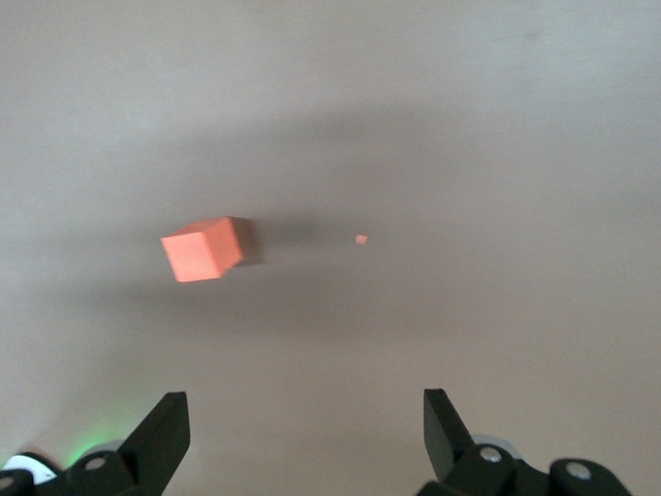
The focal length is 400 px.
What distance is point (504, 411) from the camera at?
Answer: 525 mm
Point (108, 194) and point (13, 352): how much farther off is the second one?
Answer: 193 mm
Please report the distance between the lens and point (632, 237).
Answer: 405 mm
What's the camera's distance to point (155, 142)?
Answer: 500 mm
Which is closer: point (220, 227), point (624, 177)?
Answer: point (624, 177)
